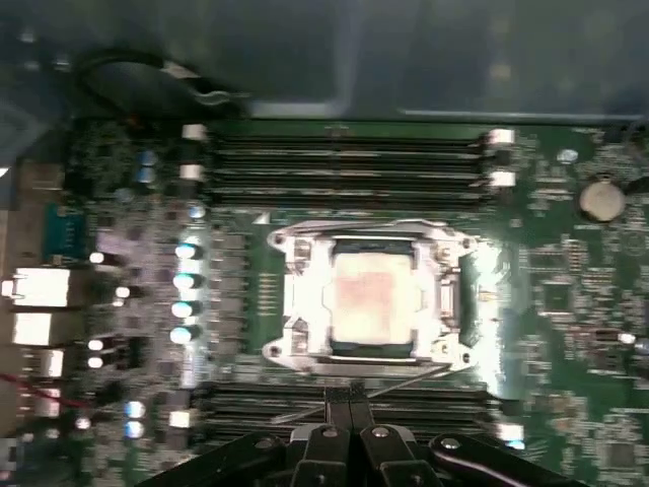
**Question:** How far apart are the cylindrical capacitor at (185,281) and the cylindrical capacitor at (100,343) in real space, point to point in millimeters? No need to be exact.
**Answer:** Estimated: 49 millimetres.

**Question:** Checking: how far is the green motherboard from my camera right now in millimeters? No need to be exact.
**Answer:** The camera is 199 millimetres from the green motherboard.

